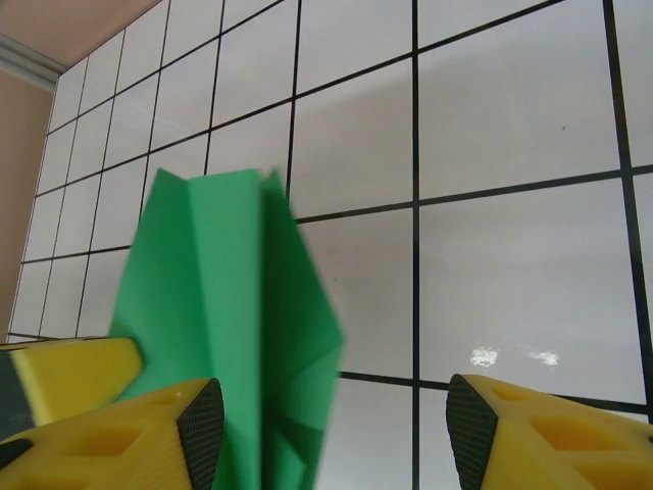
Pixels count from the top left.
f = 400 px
**Question:** How far is the green paper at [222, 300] in front of your fingers, counting only the gripper's forward direction?
1: 6.4 cm
2: 11.1 cm
**Answer:** 1

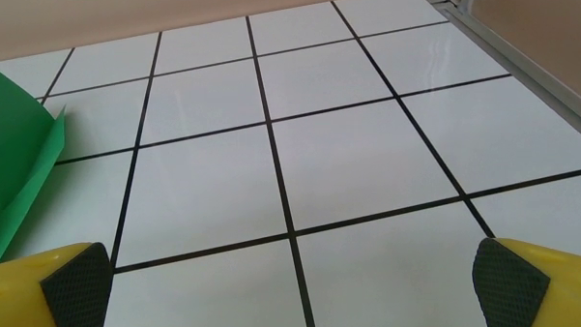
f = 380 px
**Question:** How far is the green paper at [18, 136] in front of your fingers, counting only the gripper's forward direction?
1: 80.5 cm
2: 7.8 cm
3: 17.0 cm
4: 37.0 cm
**Answer:** 3

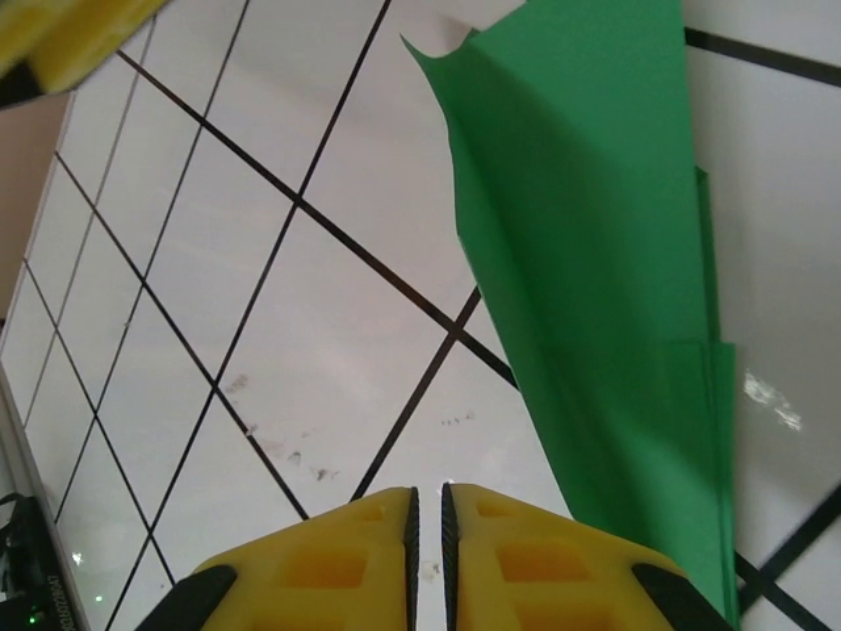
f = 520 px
**Question:** How far is the green paper at [582, 209] in front of your fingers, counting only the gripper's forward direction?
1: 12.6 cm
2: 21.3 cm
3: 7.5 cm
4: 35.9 cm
**Answer:** 3

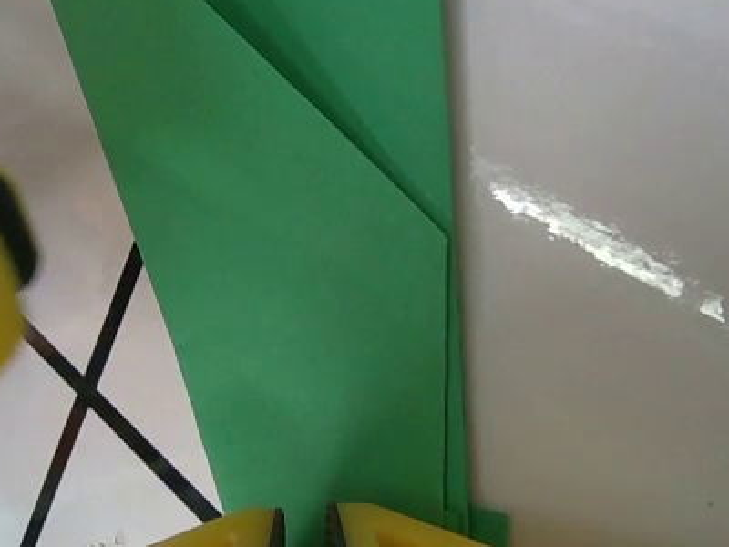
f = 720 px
**Question:** How far is the green paper at [297, 270] in front of your fingers, counting only the gripper's forward direction?
1: 5.6 cm
2: 2.2 cm
3: 3.5 cm
4: 9.0 cm
**Answer:** 2

